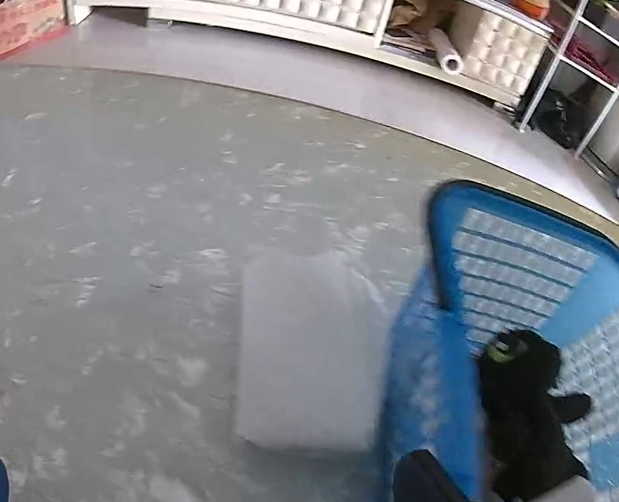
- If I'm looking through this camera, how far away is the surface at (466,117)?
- 149.7cm
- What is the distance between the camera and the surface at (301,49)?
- 149.3cm
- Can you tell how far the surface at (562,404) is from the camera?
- 25.5cm
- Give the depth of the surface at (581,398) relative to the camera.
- 25.6cm
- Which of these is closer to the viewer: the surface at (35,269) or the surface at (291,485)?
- the surface at (291,485)
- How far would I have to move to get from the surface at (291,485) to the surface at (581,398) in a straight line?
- 19.9cm
